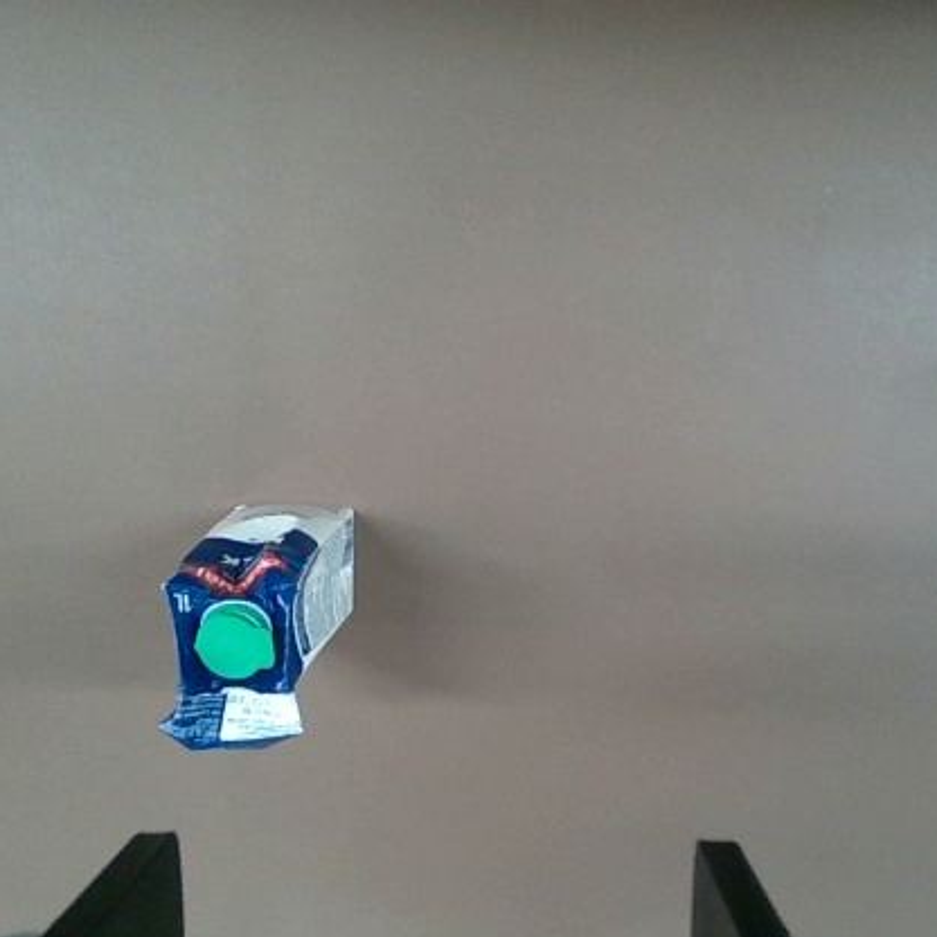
Q: Suppose a robot must pull the green cap at pixel (235,631), not push it, so it lines up with the image centre. Which side of the green cap at pixel (235,631) should the gripper hold, left or right?
A: right
Q: Does dragging the green cap at pixel (235,631) rightward take it away from the middle of the image?
A: no
Q: Suppose the lens faces north horizontally: is the blue carton at pixel (260,595) more to the west or east of the image centre?
A: west
